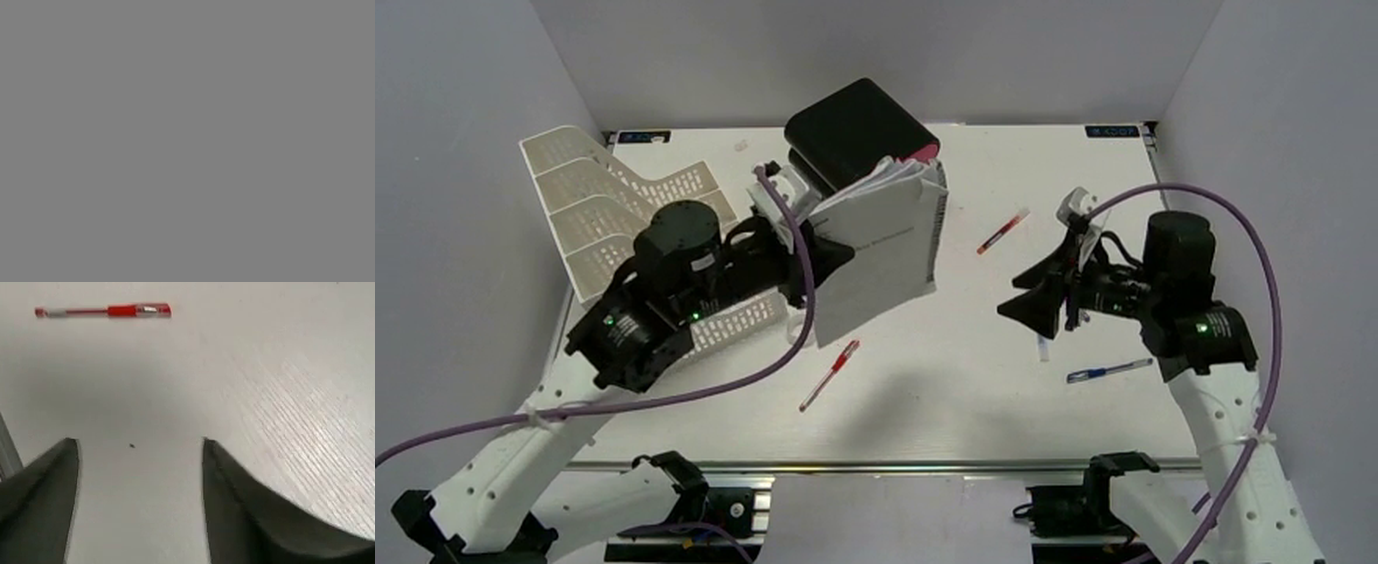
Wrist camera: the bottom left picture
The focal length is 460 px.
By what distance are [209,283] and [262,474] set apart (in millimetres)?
196

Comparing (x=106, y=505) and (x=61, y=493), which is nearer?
(x=61, y=493)

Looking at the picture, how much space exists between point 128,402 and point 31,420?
0.332ft

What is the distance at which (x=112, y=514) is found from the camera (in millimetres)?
400

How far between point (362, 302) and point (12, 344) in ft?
1.151

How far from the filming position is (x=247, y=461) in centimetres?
39.4

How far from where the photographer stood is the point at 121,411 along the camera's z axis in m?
0.427

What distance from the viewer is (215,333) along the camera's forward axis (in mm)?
434

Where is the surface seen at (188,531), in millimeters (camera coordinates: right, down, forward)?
(0, 90, 385)

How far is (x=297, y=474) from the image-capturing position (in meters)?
0.384

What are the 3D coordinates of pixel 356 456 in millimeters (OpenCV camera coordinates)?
(136, 27, 380)

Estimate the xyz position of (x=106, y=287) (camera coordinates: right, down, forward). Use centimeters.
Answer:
(-8.6, -14.3, 47.3)

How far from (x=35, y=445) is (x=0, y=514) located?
1.202 feet

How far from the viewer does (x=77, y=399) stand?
1.443 feet

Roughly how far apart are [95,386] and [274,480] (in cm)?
19.0

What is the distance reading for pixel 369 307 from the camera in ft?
1.364

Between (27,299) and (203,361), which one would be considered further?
(27,299)

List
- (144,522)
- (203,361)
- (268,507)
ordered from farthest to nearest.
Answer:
(203,361)
(144,522)
(268,507)

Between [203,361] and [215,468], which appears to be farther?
[203,361]

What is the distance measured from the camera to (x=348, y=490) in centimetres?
37.3

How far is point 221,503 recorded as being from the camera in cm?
11.0

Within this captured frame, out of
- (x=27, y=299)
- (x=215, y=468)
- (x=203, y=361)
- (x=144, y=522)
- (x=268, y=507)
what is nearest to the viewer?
(x=268, y=507)
